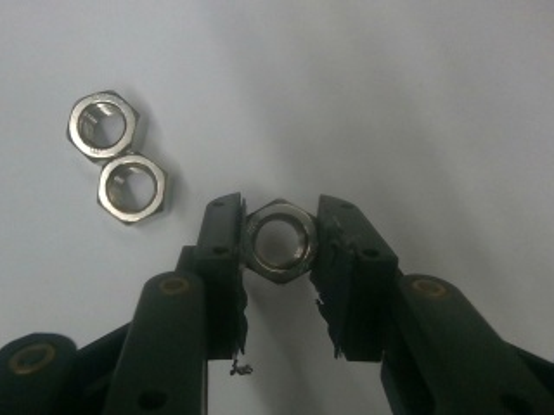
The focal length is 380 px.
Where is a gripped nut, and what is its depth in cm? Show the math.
Location: (279, 211)
Opposite edges: (279, 199), (279, 282)
Apparent size = 282 - 199 = 83 px
True size: about 2.0 cm
Depth = focal length * true size / apparent size = 380 * 2.0 / 83 = 9.2 cm
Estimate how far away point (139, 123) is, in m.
0.122
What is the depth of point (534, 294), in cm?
12.5
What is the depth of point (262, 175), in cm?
12.7
